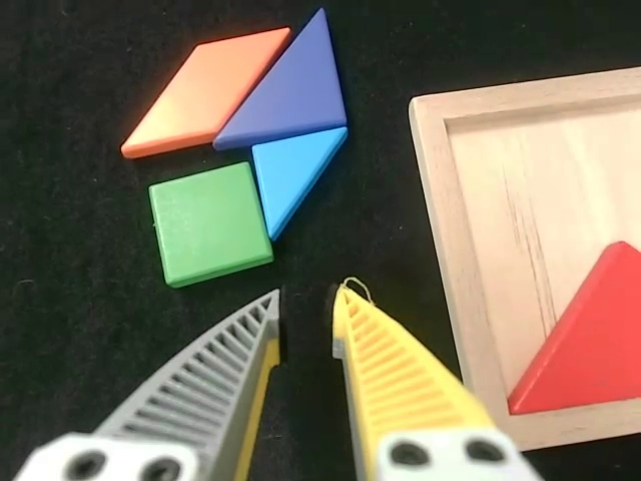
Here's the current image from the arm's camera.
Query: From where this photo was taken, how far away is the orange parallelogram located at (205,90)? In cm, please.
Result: 15.9 centimeters.
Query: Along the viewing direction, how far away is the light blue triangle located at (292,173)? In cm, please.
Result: 15.1 centimeters.
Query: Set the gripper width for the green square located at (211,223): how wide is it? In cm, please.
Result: 3.4 centimeters.
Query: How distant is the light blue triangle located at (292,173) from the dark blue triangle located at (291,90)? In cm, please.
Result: 3.0 centimeters.
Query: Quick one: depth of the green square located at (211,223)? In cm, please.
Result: 14.6 centimeters.
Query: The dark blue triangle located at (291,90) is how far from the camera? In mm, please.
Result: 158 millimeters.
